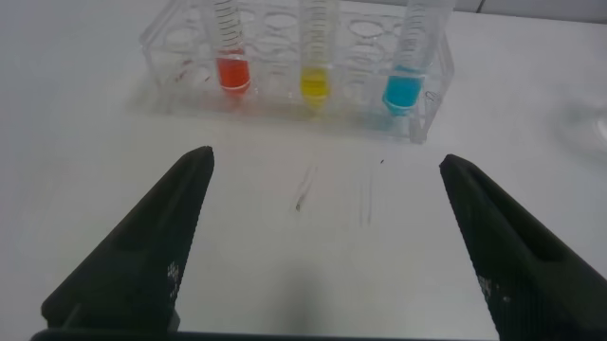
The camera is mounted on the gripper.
- More than 20 inches between the camera and the yellow tube located at <318, 57>? (Y/N)
- N
- Could you estimate how far the spot at pixel <86, 174> is from the camera? A rough figure will do.
- 10 inches
- Give the depth of the blue tube located at <412, 65> relative to the camera. A rough figure will do.
- 9 inches
- Estimate depth: the spot at pixel <259, 154>. A rough figure will do.
- 10 inches
